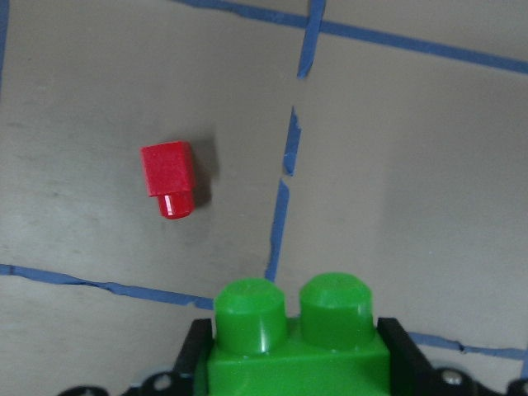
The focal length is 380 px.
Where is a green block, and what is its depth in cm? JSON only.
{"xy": [325, 352], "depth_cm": 13.0}
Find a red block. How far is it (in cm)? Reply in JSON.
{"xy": [167, 161], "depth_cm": 27.9}
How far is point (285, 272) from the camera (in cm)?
32.3
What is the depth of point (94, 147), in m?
0.307
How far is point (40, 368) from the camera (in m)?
0.329
